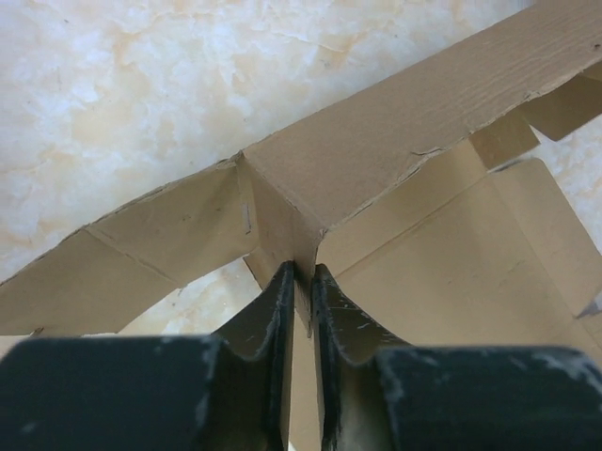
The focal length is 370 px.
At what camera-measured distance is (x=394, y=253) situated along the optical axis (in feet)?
1.08

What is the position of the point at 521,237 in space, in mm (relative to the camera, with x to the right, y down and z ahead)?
(217, 11, 368)

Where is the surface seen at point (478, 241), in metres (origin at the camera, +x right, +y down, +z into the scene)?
(0.167, 0.014, 0.353)

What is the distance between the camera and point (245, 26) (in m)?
0.34

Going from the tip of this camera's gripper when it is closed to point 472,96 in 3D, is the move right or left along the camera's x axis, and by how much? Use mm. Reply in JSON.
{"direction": "right", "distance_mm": 74}

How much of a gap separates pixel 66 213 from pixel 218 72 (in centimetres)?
17.7

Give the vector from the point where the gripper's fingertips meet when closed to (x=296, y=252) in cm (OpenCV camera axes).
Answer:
(-0.5, -0.8, 0.4)

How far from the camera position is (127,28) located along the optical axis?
0.32 metres

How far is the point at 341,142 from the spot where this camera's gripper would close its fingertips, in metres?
0.06

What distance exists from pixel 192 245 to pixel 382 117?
12.8cm

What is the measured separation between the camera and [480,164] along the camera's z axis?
361 millimetres

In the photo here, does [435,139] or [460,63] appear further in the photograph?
[460,63]

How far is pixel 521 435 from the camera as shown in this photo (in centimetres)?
2.9

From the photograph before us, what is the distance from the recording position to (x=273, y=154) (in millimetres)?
155

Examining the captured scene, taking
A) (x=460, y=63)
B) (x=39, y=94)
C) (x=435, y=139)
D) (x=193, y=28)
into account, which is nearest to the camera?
(x=435, y=139)

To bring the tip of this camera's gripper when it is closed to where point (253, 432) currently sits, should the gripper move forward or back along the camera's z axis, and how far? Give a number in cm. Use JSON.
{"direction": "back", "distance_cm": 9.4}

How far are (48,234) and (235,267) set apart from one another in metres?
0.15

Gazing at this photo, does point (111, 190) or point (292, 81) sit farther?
point (292, 81)

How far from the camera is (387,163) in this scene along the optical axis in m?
0.14

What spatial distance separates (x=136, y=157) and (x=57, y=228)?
83 millimetres

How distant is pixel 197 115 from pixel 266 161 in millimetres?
203

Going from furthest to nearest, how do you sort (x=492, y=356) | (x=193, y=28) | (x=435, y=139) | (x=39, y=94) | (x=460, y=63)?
(x=193, y=28) > (x=39, y=94) > (x=460, y=63) > (x=435, y=139) > (x=492, y=356)

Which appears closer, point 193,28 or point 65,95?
point 65,95

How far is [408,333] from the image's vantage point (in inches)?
12.66

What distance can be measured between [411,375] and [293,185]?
4.52 inches

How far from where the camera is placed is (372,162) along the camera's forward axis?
146 millimetres

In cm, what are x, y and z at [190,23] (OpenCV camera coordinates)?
(-10.6, -18.5, 33.4)
